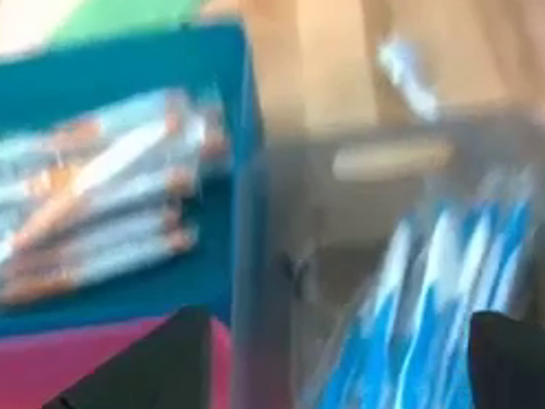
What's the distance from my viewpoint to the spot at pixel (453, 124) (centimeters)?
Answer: roughly 31.7cm
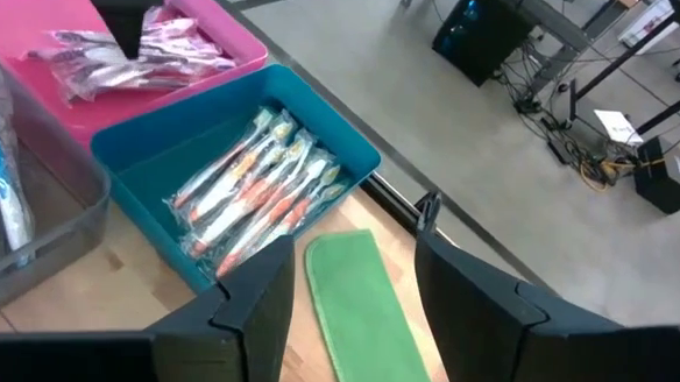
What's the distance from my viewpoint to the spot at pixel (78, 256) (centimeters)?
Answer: roughly 32.1cm
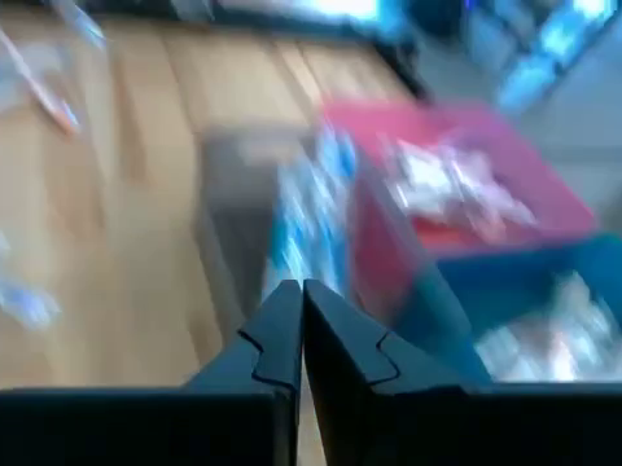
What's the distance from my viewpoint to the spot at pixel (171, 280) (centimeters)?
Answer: roughly 30.5cm
